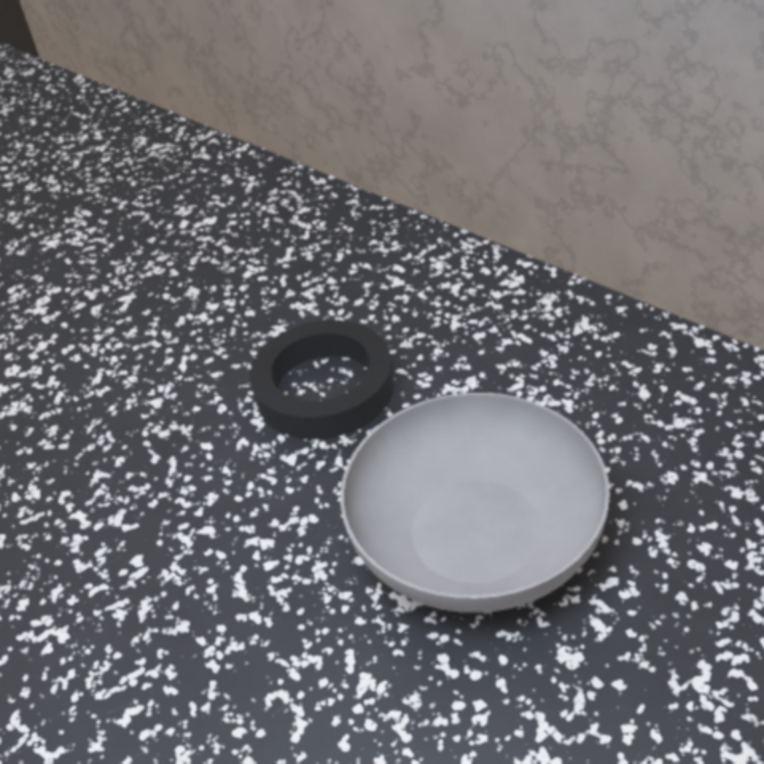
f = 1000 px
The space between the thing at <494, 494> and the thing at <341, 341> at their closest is 4.8cm.
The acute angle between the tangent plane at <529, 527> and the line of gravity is 90 degrees.
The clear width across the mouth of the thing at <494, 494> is 16.4cm.
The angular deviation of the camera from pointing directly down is 47 degrees.
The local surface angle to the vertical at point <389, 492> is 58 degrees.
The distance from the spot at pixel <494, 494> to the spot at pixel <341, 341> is 19.0cm.
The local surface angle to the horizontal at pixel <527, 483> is 24 degrees.
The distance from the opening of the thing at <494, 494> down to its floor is 4.4cm.
